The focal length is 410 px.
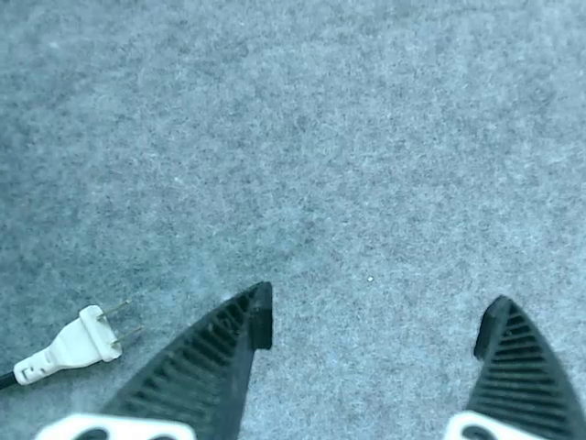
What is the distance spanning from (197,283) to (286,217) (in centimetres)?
4.9

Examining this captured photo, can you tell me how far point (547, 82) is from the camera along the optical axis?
0.684 ft

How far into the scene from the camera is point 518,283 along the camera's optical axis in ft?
0.645

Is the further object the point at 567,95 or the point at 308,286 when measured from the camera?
the point at 567,95

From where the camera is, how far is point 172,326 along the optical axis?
18.0 centimetres

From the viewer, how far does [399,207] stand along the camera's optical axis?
194mm

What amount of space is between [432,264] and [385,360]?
0.160 feet

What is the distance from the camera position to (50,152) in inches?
7.20

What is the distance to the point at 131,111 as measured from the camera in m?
0.188

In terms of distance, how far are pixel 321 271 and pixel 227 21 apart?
0.126 meters

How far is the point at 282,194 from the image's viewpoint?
0.190 meters

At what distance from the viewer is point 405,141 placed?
198 mm

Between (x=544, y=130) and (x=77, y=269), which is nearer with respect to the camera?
(x=77, y=269)

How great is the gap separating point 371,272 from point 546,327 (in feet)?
0.289

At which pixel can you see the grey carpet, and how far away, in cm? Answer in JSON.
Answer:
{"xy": [365, 137], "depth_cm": 19.7}

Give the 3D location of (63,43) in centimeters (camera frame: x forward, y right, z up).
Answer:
(18.9, -11.0, 8.1)

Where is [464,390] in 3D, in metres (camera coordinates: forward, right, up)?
(0.188, 0.073, -0.077)

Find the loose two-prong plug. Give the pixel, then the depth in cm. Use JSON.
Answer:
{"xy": [74, 346], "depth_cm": 16.8}
